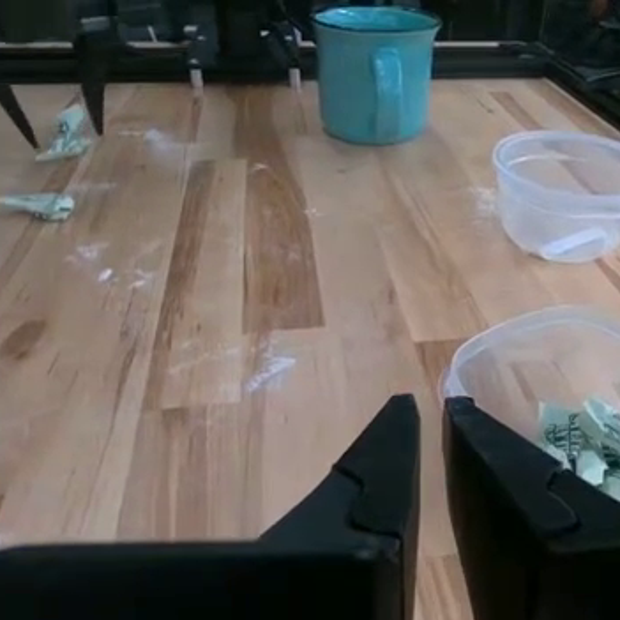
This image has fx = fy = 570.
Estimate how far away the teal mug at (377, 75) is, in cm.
48.9
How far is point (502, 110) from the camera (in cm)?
60.5
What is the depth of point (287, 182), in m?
0.445
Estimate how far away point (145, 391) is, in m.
0.265
